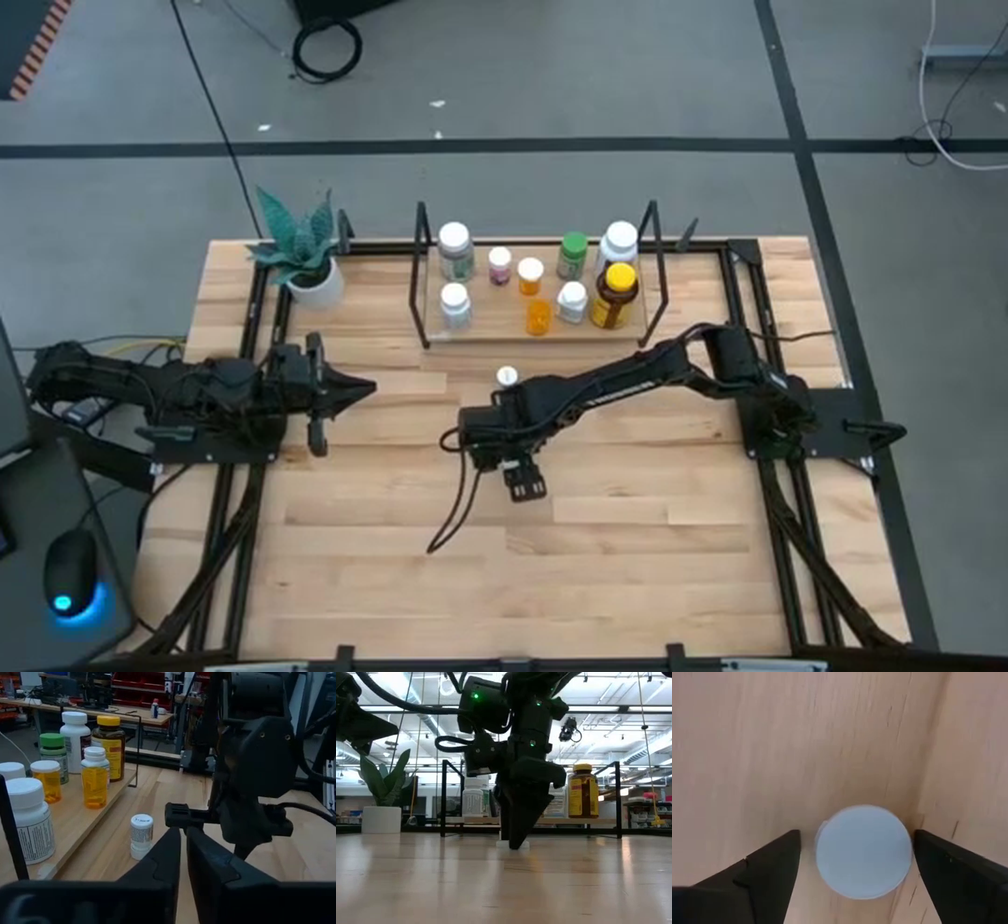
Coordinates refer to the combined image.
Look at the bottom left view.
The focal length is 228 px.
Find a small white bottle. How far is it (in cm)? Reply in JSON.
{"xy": [141, 835], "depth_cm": 34.1}
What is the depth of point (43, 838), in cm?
26.7
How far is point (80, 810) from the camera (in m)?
0.390
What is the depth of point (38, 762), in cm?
38.5
